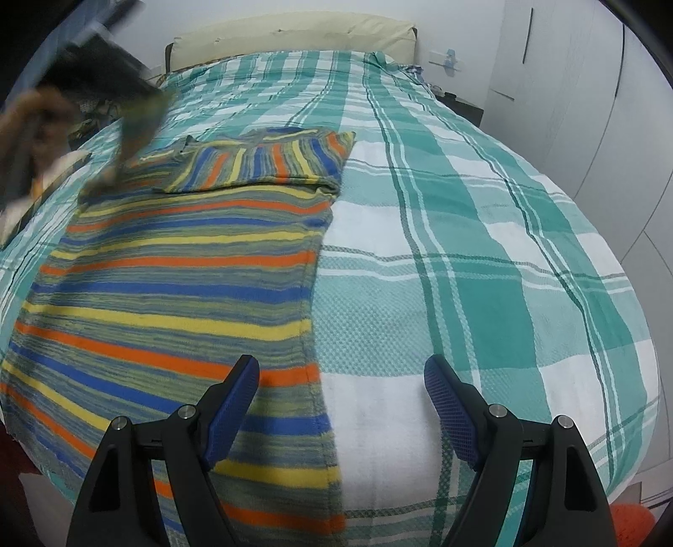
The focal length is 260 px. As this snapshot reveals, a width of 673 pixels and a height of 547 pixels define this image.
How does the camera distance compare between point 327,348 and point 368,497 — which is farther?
point 327,348

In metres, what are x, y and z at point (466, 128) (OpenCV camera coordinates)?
(0.313, -0.403, 0.500)

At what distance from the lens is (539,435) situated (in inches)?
2.26

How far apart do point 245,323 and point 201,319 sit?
0.100 ft

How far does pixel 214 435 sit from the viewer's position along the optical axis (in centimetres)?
6.3

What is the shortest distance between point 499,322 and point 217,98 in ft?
3.81

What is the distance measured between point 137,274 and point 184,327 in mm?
80

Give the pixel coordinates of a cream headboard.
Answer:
(294, 38)

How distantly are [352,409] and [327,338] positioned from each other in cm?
4.4

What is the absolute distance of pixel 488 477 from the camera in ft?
0.15

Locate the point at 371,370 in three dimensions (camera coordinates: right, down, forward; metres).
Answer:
(0.017, 0.045, 0.141)

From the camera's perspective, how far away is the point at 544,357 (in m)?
0.15

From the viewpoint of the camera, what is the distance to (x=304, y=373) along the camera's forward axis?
0.438ft

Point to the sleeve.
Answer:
(139, 122)

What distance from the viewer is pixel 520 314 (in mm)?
170

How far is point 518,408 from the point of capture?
0.13 metres

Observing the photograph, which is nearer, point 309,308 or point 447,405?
point 447,405

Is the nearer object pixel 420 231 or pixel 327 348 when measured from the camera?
pixel 327 348

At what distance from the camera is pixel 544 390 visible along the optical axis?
0.434ft

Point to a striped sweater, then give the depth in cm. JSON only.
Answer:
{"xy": [176, 269], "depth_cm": 17.2}
